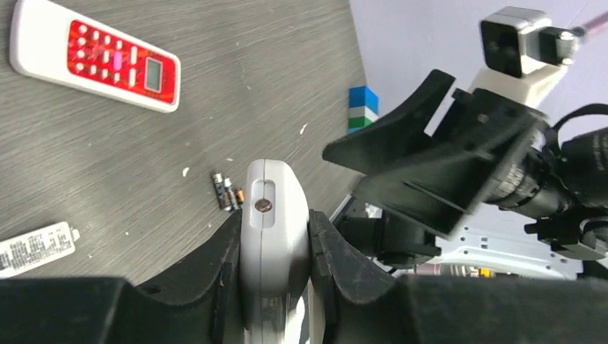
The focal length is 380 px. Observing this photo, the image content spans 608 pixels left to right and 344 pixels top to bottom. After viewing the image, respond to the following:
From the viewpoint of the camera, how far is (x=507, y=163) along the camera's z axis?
246 millimetres

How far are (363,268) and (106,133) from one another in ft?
0.91

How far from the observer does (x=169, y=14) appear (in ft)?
1.17

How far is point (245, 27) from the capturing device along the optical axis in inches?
17.98

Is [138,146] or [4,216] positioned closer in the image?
[4,216]

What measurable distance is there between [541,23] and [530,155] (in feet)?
0.30

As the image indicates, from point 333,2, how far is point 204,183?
1.473ft

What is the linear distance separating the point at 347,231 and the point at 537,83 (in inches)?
15.14

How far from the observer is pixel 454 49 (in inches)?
27.83

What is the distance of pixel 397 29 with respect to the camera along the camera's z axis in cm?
73.1

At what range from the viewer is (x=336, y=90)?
0.66 m

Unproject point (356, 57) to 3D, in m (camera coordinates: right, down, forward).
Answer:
(0.102, -0.223, 0.744)

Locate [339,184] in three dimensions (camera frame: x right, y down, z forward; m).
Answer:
(0.058, 0.021, 0.648)

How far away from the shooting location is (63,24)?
0.26 meters

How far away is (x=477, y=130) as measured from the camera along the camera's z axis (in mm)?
257

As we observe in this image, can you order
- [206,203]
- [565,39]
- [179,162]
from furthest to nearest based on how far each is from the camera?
[206,203] > [179,162] > [565,39]

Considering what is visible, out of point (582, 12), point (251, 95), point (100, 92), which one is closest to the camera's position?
point (100, 92)

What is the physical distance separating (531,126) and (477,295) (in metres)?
0.24

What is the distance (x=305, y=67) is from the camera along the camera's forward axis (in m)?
0.57

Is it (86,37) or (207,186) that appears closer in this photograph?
(86,37)

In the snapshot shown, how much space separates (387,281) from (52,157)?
27.0cm

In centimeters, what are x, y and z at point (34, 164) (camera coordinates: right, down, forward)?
(-18.6, -0.5, 25.0)

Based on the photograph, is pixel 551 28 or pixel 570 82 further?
pixel 570 82
